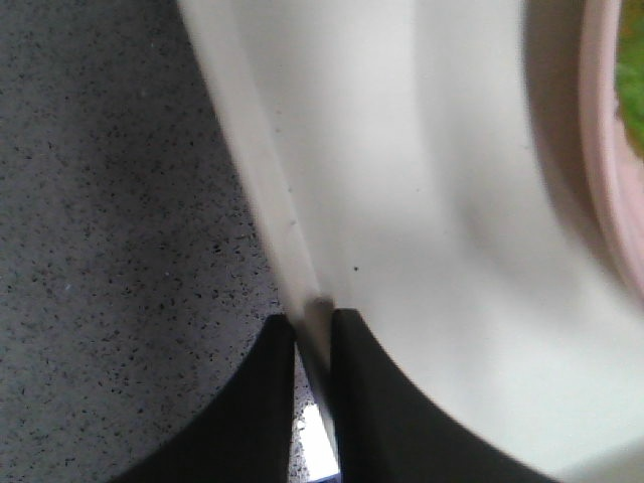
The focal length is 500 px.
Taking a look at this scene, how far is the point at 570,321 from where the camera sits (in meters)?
0.142

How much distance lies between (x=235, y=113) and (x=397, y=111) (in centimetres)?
4.2

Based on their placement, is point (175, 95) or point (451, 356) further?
point (175, 95)

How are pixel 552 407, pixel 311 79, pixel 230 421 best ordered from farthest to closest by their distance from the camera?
pixel 552 407 > pixel 311 79 > pixel 230 421

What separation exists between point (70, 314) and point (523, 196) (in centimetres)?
22.1

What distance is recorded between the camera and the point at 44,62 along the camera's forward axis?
0.839ft

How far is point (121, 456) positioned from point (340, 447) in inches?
7.64

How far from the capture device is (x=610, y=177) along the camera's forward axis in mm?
115

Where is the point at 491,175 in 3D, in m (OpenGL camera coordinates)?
(0.047, 0.011, -0.129)

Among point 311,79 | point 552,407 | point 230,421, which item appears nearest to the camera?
point 230,421

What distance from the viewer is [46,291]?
0.827 ft

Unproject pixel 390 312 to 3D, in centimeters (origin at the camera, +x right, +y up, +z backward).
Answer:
(2.2, -2.6, -13.5)

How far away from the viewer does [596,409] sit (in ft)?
0.486

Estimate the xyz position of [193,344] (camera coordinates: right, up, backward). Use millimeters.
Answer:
(-60, -65, -255)

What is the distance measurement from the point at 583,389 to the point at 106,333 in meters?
0.212

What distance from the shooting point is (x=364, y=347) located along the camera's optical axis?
0.097 meters

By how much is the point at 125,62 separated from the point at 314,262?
185 mm

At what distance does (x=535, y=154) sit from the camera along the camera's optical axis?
0.128 metres

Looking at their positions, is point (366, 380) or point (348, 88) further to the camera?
point (348, 88)

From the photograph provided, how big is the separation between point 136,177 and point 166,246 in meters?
0.038

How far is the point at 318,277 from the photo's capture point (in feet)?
0.426

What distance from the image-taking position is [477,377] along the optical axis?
14.2cm

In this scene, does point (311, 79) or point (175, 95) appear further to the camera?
point (175, 95)
